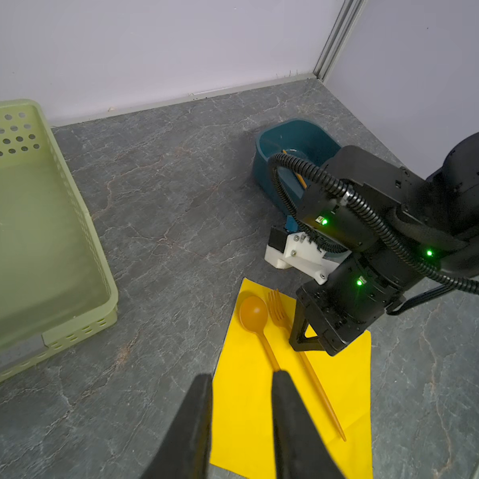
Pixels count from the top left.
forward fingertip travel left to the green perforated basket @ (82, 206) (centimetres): 21.5
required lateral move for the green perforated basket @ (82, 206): left
